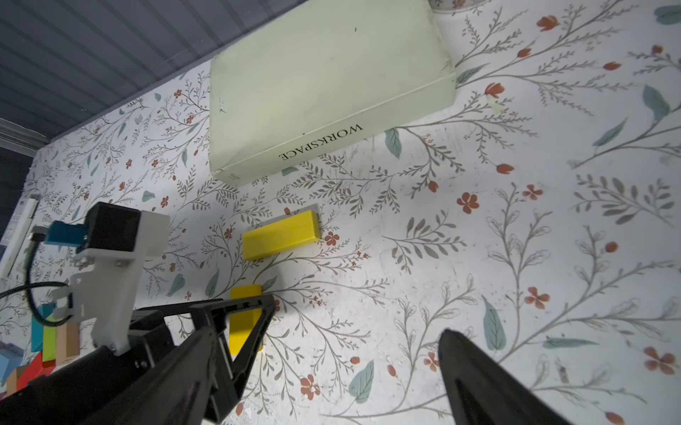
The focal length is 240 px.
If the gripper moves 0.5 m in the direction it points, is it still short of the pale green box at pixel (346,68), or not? no
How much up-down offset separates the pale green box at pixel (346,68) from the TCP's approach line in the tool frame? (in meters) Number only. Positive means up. +0.099
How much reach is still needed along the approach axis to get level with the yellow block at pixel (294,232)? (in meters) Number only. 0.149
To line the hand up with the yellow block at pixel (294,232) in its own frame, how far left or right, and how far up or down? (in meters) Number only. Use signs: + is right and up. -0.039, -0.043
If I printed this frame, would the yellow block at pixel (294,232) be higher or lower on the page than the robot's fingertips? higher
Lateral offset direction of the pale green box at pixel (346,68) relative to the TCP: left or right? right
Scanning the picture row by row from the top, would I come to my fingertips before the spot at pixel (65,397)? yes
